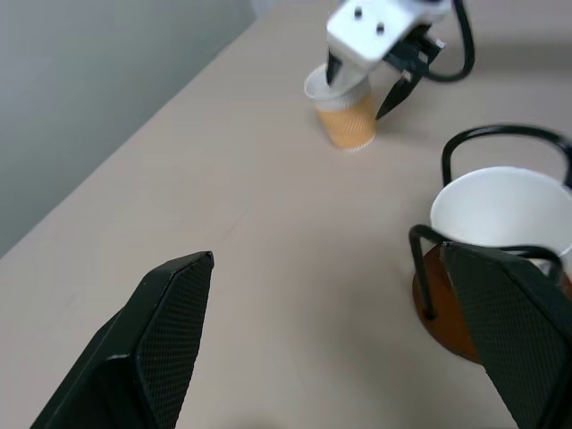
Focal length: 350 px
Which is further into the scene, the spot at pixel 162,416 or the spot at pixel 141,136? spot at pixel 141,136
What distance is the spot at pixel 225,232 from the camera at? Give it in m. 0.406
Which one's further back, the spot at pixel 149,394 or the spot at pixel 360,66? spot at pixel 360,66
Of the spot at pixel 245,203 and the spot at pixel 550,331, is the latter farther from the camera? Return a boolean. false
